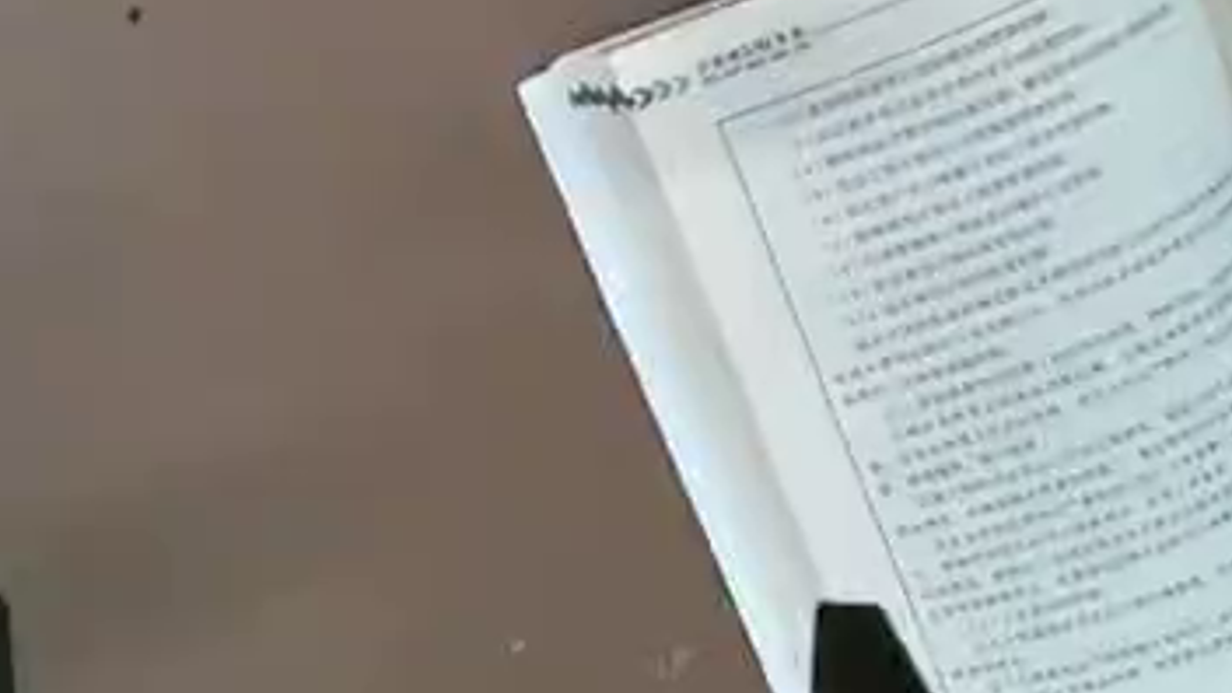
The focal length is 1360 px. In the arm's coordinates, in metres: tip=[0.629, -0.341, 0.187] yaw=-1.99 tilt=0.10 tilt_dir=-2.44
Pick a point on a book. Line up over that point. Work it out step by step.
Book: pixel (1097, 257)
Going straight down, the gripper lands at: (402, 253)
Offset right in the image ≈ 0.161 m
Offset up in the image ≈ 0.004 m
Image right, in the arm's axes = (cos(yaw), sin(yaw)) = (cos(-1.99), sin(-1.99)) = (-0.407, -0.913)
Image up, in the arm's axes = (-sin(yaw), cos(yaw)) = (0.913, -0.407)
Move = offset right * image right + offset up * image up = 0.161 * (-0.407, -0.913) + 0.004 * (0.913, -0.407) = (-0.062, -0.149) m
New position = tip + move = (0.629, -0.341) + (-0.062, -0.149) = (0.567, -0.490) m
Length of the move = sqrt((-0.062)^2 + (-0.149)^2) = 0.161 m
Lined up already (within 0.02 m)? 0.161 >= 0.02, so no
